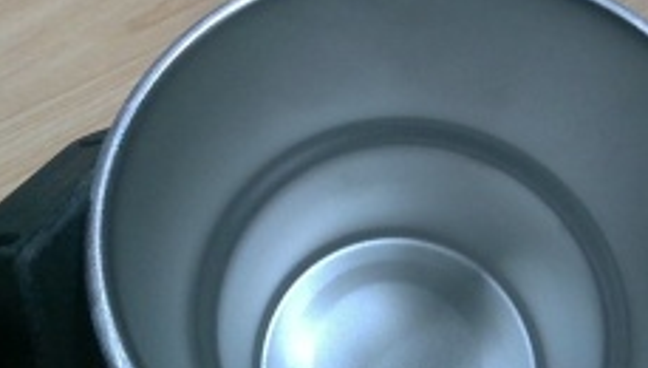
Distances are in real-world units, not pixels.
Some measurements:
Question: The point at x=360, y=199 and the point at x=318, y=7: distance? Round it. Say it as you would aloud.
Answer: Four centimetres

Question: How far off is the point at x=324, y=202 from whoever took this picture? Round it. Say it as you would aloud.
Answer: Ten centimetres

Question: depth from camera for the point at x=292, y=32
Round it. Say it as you would aloud.
Answer: Eight centimetres

Question: In the actual world, the point at x=615, y=80 is how far from the point at x=58, y=86? Round it. Say it as you would aloud.
Answer: Sixteen centimetres

Question: does the point at x=349, y=159 sit further than 5 centimetres away from the lens
Write 1 for yes and 0 for no.
Answer: 1

